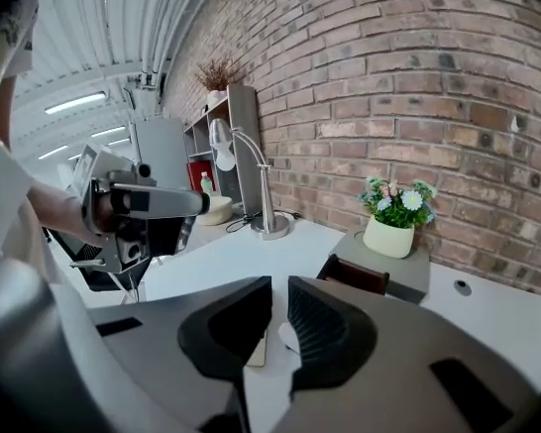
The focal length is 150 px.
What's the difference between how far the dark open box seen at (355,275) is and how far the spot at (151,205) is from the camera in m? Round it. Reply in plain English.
How much farther the dark open box seen at (355,275) is than the spot at (151,205) from the camera: 0.11 metres.
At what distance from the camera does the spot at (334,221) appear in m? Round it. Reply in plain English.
From the viewpoint of this photo, the spot at (334,221) is 0.52 metres away.
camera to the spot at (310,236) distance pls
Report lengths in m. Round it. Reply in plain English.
By my estimate, the spot at (310,236) is 0.52 metres from the camera.
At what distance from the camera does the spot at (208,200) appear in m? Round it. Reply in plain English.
Looking through the camera, the spot at (208,200) is about 0.15 metres away.
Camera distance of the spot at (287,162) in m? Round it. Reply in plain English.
Seen from the camera, the spot at (287,162) lies at a depth of 0.58 metres.
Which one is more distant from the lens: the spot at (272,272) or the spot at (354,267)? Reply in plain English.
In terms of distance to the camera, between the spot at (272,272) and the spot at (354,267) the larger belongs to the spot at (272,272).
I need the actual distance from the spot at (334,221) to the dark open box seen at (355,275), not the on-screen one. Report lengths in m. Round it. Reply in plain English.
The straight-line distance between the spot at (334,221) and the dark open box seen at (355,275) is 0.31 metres.
